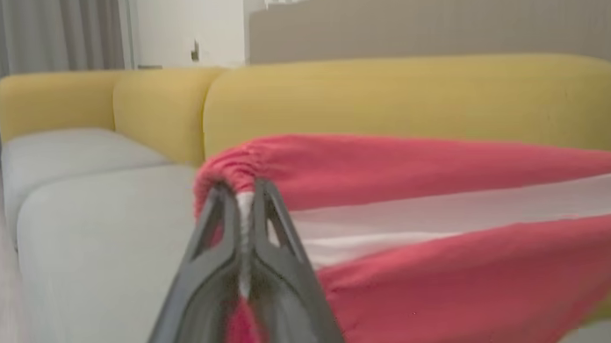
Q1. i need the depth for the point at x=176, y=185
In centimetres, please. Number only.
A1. 113.5

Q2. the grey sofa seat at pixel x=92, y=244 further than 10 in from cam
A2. Yes

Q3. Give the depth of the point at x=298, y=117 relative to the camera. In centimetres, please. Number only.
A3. 102.9

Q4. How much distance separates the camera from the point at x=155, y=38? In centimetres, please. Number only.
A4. 255.6

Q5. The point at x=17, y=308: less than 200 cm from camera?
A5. Yes

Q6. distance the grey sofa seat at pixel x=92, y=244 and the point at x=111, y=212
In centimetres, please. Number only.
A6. 15.7

